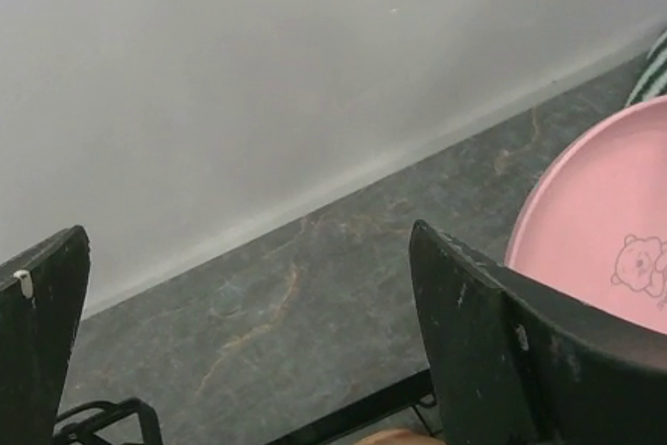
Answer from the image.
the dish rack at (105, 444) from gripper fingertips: 32.1 centimeters.
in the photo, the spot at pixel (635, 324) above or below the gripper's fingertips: Below.
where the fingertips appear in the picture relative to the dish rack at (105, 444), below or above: Above.
